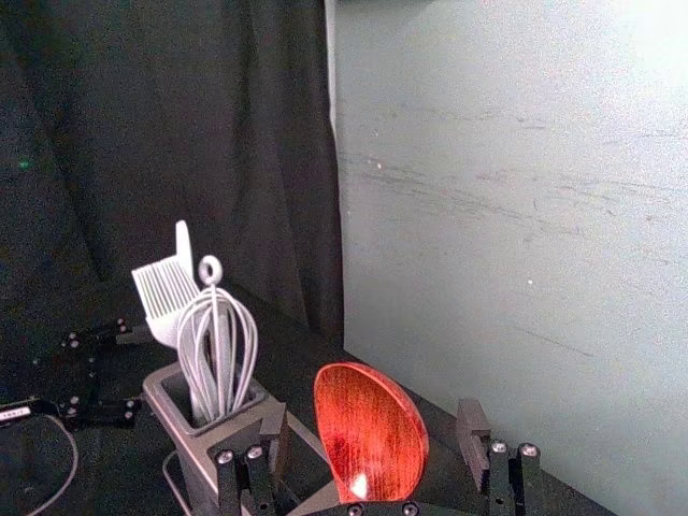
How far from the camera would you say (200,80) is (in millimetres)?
739

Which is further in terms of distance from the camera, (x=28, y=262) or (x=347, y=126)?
(x=347, y=126)

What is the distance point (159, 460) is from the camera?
1.370 ft

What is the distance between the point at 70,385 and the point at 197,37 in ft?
1.967

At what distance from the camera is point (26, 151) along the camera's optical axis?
2.049 ft

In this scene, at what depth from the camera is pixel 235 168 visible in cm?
83.6

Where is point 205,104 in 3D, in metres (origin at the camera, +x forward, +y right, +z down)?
(0.761, -0.248, -0.279)

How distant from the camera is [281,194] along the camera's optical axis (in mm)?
893

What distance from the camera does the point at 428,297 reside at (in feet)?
2.762

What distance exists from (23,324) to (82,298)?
0.090 metres

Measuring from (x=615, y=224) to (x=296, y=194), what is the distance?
0.582m

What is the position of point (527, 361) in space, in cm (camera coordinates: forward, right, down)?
(72.7, 31.7, 17.7)

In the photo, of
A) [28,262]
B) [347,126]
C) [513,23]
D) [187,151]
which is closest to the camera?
[513,23]

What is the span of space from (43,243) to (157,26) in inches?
15.64

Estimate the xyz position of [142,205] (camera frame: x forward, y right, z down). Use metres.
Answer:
(0.769, -0.367, -0.097)

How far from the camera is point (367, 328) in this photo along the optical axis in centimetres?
101.3

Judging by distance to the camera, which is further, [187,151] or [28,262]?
[187,151]

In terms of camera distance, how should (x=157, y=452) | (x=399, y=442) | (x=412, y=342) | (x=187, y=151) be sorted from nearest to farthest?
(x=399, y=442) < (x=157, y=452) < (x=187, y=151) < (x=412, y=342)

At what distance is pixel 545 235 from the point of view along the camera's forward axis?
2.097 feet

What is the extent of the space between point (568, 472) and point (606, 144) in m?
0.563

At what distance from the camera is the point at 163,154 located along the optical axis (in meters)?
0.754

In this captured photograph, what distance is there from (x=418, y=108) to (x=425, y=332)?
1.452ft

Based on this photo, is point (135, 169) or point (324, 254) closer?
point (135, 169)
